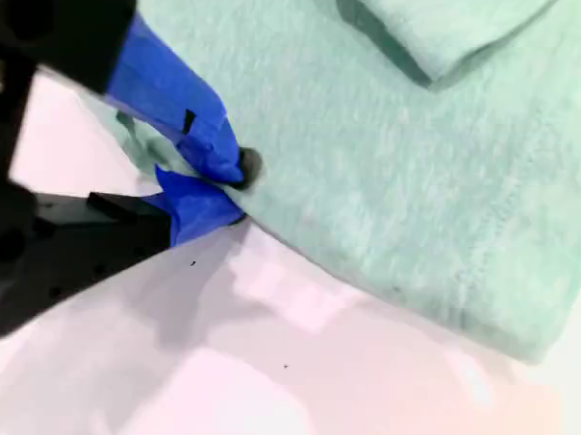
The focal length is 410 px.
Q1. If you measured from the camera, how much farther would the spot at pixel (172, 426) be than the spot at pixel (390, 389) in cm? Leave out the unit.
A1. 2

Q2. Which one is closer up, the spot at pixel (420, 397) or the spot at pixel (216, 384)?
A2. spot at pixel (420, 397)

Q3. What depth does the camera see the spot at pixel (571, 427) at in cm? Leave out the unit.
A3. 10

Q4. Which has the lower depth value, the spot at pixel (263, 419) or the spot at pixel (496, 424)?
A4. spot at pixel (496, 424)

